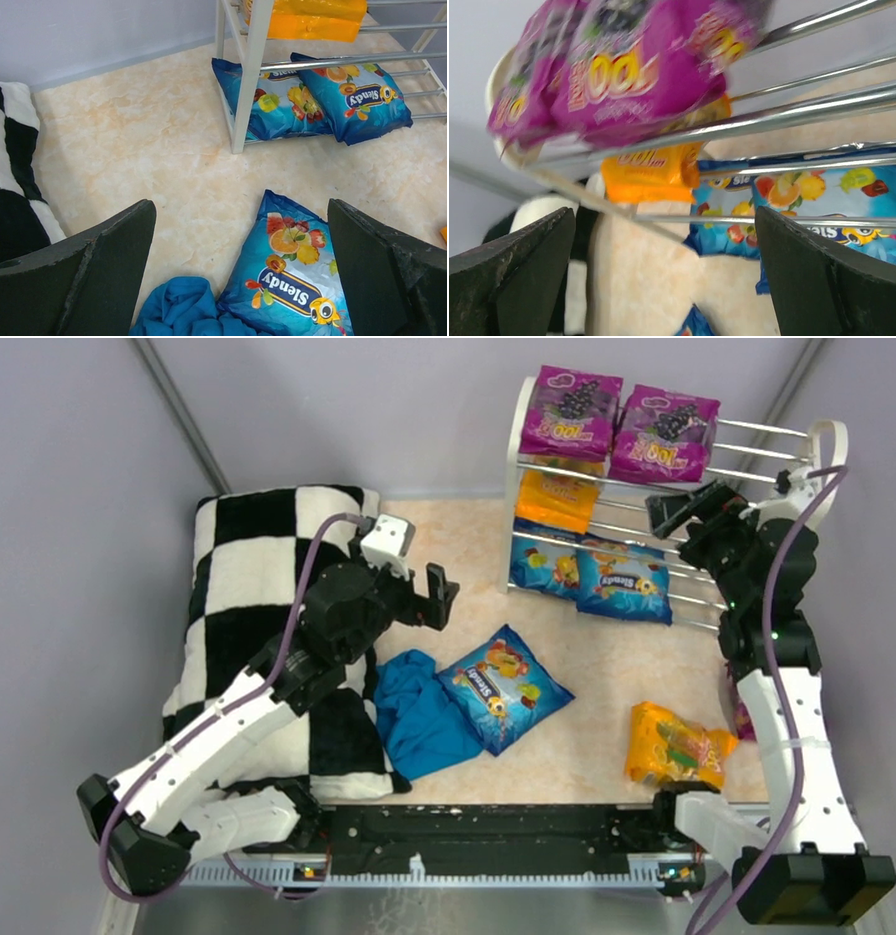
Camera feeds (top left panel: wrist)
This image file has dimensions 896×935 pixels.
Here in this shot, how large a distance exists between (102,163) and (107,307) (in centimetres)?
43.6

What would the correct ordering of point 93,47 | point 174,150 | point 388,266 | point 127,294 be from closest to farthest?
point 388,266 < point 127,294 < point 174,150 < point 93,47

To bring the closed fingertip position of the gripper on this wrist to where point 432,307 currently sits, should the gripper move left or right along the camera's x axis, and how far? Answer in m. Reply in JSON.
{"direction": "right", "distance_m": 0.039}

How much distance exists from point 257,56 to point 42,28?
1.301 feet

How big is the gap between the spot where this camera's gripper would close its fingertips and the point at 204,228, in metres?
0.32

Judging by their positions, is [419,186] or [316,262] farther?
[419,186]

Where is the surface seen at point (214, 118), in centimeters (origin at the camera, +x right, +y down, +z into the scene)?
(-1.5, -8.9, 55.5)

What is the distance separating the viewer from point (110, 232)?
102mm

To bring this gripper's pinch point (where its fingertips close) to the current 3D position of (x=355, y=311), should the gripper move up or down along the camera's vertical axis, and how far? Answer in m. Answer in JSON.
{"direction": "down", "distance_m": 0.035}

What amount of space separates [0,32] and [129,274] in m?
0.55

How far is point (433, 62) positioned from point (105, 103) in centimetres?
73.7

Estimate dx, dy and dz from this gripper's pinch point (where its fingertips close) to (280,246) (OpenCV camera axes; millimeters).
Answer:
(70, 88, 261)

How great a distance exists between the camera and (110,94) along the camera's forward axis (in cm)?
56.9

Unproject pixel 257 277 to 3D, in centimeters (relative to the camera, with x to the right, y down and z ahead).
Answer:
(4.3, 14.0, 38.7)

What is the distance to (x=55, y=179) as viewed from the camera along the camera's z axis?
0.48m

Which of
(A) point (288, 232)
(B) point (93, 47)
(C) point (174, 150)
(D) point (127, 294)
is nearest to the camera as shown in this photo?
(D) point (127, 294)

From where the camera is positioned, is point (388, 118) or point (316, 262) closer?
point (316, 262)

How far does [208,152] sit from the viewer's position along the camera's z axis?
0.52 m

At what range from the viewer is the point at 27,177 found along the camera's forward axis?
42.4 cm

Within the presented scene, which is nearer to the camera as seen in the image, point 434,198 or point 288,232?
point 288,232

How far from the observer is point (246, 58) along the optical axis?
34.4 cm

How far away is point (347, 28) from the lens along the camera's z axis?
0.35m

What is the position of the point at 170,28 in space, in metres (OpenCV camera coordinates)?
(-0.107, -0.284, 0.623)

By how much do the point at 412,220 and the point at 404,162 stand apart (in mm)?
111

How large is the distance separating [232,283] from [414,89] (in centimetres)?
56.0

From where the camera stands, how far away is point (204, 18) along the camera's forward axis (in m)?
0.64

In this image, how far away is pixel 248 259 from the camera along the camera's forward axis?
0.41 meters
